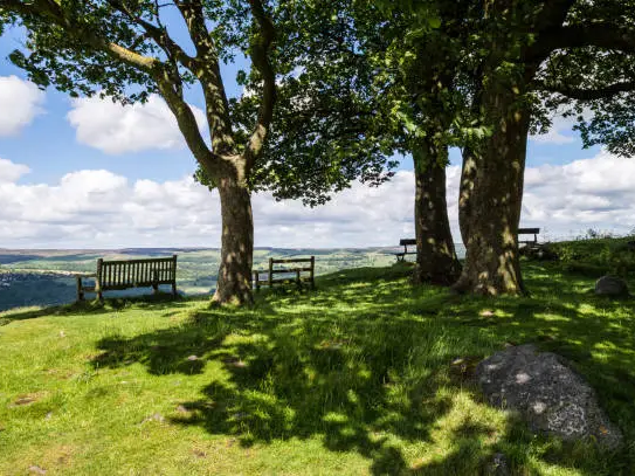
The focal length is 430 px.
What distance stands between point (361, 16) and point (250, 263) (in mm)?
10354

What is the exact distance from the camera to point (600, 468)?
4616 mm

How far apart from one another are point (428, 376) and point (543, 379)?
159cm

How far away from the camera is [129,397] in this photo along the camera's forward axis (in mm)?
6684

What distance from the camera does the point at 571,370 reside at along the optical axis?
568 centimetres

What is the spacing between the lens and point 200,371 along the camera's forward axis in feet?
24.2

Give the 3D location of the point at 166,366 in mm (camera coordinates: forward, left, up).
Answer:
(7569, 2620, -2235)

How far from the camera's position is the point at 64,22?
1289 centimetres

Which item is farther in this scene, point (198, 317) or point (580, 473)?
point (198, 317)

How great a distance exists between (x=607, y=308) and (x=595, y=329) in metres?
2.37

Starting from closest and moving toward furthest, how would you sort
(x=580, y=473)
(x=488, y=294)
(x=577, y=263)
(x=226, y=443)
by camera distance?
(x=580, y=473)
(x=226, y=443)
(x=488, y=294)
(x=577, y=263)

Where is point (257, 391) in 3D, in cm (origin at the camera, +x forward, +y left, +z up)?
(678, 93, -239)

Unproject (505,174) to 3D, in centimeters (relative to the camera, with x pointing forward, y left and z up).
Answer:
(1253, -546, 183)

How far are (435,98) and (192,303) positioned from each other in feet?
41.3

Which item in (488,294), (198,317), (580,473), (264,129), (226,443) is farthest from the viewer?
(264,129)

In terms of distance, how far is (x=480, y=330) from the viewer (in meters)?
9.08

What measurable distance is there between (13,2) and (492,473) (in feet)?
54.9

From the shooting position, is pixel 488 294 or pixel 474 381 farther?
pixel 488 294

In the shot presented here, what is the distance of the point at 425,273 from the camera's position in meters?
17.9

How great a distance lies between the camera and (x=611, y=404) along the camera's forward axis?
18.4ft

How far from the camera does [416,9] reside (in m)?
5.75

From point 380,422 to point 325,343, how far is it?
2.25m

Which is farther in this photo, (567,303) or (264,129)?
(264,129)
